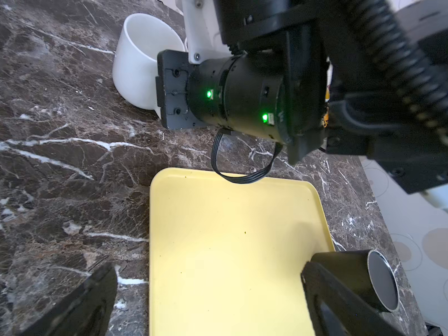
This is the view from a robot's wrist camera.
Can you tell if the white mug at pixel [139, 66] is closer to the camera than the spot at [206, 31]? No
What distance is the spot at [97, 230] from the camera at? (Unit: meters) 0.204 m
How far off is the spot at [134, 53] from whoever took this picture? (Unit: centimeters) 22.4 cm
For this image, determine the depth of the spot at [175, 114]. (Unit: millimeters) 180 mm
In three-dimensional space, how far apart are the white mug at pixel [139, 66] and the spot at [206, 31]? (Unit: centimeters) 10.8 cm
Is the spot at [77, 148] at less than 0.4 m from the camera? Yes
